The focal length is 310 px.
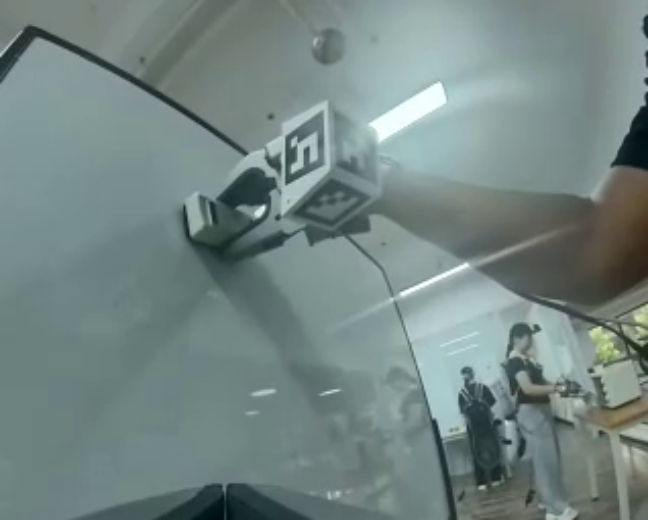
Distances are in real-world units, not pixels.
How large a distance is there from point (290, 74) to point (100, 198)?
2.799 meters

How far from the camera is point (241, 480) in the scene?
227 millimetres

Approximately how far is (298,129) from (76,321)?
0.248 meters

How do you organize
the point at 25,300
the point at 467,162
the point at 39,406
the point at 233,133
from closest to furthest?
the point at 39,406, the point at 25,300, the point at 233,133, the point at 467,162

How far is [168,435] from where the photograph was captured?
18.8 cm

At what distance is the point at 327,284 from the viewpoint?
67.0cm

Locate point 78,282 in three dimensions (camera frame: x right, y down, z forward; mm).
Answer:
(-187, 9, 188)

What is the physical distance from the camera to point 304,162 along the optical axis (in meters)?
0.271

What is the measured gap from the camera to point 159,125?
424mm

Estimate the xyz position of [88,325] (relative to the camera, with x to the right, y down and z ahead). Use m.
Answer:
(-0.171, 0.042, 0.178)

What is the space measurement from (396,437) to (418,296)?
505.3 cm

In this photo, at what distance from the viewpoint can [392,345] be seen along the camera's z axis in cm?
93.1

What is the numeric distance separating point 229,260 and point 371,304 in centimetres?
60.9

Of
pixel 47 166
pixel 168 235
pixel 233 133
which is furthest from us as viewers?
pixel 233 133

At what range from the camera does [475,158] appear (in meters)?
3.492

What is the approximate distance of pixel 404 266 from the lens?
5.055 metres

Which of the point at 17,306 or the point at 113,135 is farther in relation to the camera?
the point at 113,135

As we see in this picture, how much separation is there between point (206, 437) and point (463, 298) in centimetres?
551.2

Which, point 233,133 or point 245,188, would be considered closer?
point 245,188

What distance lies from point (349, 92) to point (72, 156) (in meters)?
2.987

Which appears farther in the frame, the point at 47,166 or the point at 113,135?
the point at 113,135

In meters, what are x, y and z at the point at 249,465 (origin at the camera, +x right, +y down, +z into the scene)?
(-0.060, 0.195, 0.244)

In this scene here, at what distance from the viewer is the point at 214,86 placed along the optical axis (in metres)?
2.483
